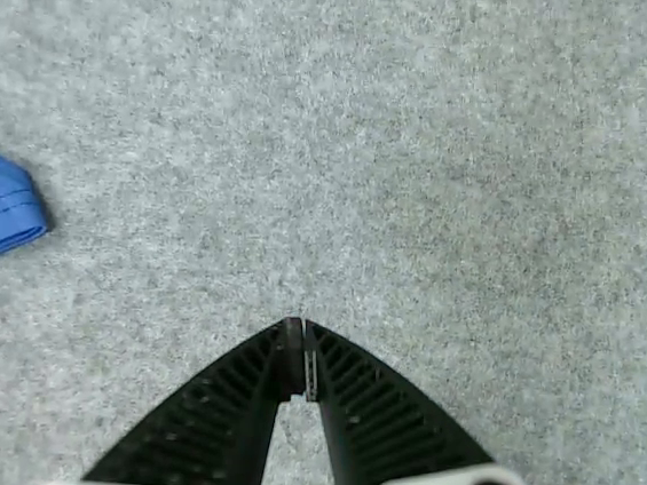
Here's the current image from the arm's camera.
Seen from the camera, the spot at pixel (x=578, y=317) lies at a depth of 23 cm.
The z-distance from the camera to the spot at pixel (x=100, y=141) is 22 cm.
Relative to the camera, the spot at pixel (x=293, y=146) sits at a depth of 23 cm.
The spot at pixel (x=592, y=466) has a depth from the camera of 23 cm.
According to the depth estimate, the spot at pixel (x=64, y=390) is 21 cm from the camera.
